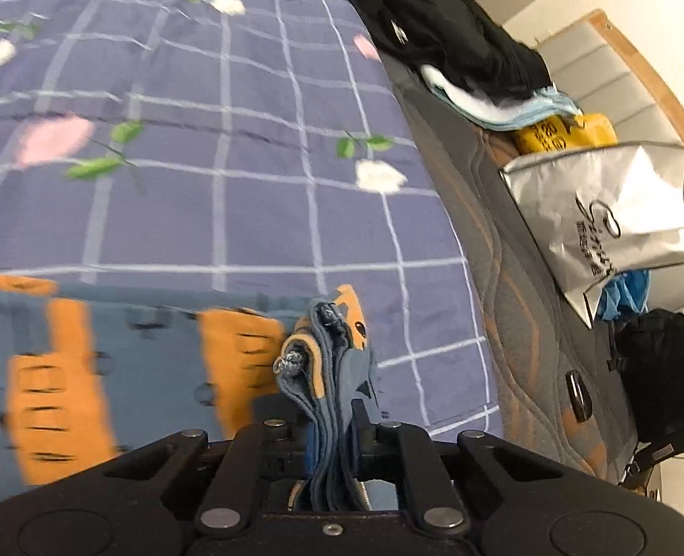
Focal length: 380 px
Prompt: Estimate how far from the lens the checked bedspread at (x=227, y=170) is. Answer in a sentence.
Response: In this image, the depth of the checked bedspread at (x=227, y=170) is roughly 22.2 cm.

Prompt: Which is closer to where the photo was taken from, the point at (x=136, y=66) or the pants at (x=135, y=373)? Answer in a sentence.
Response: Of the point at (x=136, y=66) and the pants at (x=135, y=373), the one in front from the camera's view is the pants at (x=135, y=373).

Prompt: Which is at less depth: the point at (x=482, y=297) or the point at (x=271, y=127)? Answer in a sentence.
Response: When the point at (x=482, y=297) and the point at (x=271, y=127) are compared by distance to the camera, the closer is the point at (x=271, y=127).

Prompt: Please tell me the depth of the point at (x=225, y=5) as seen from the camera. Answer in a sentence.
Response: The point at (x=225, y=5) appears at a camera distance of 32.1 cm.

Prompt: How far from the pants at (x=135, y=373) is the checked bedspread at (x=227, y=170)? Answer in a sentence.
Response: The Euclidean distance from the checked bedspread at (x=227, y=170) to the pants at (x=135, y=373) measures 13.5 cm.

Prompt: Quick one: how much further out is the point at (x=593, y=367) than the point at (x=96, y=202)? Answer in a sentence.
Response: Relative to the camera, the point at (x=593, y=367) is deeper than the point at (x=96, y=202) by 41.4 cm.

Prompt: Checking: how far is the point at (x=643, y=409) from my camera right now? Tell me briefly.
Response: The depth at the point at (x=643, y=409) is 66.1 cm.

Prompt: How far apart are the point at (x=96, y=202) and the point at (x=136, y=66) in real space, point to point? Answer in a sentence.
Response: The point at (x=136, y=66) lies at a distance from the point at (x=96, y=202) of about 12.6 cm.

